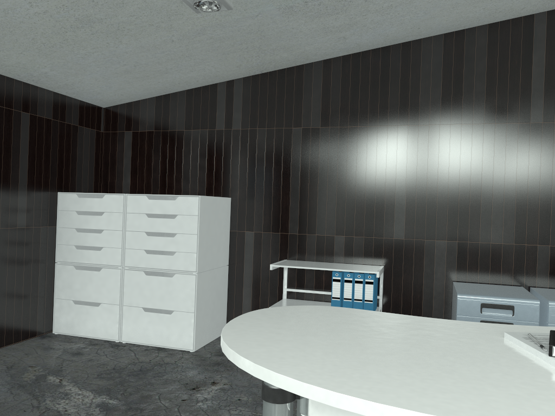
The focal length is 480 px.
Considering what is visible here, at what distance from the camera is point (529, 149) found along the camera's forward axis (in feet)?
11.3

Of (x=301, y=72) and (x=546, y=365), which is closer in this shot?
(x=546, y=365)

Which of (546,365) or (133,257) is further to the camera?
(133,257)

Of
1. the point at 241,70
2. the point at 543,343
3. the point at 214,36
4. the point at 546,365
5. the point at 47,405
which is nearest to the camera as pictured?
the point at 546,365

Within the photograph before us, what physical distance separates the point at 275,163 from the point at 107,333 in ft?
6.28

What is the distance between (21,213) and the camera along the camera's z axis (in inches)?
143

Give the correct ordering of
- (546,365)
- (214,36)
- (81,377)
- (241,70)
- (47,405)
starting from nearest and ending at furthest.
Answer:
(546,365) < (47,405) < (81,377) < (214,36) < (241,70)

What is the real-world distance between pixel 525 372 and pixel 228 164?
3.28 m

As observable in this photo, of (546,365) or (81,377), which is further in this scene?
(81,377)

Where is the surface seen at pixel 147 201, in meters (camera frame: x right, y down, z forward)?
(-1.00, -0.05, 3.69)

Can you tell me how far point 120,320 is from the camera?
3.77m

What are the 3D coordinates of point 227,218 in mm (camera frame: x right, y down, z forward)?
(-423, 85, 4055)

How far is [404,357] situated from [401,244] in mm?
2602

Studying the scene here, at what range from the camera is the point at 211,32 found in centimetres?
317

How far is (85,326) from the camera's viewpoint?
3.87 meters

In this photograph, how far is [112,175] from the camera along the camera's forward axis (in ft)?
14.7

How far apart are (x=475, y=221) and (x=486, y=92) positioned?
0.96 metres

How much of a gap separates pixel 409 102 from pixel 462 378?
298 cm

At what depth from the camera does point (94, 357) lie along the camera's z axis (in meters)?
3.41

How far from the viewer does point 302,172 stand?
3.94 meters

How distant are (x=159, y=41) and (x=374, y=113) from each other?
1701mm

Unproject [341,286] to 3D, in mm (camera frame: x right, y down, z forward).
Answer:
(465, 576, 3511)

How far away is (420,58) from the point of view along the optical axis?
12.2 feet
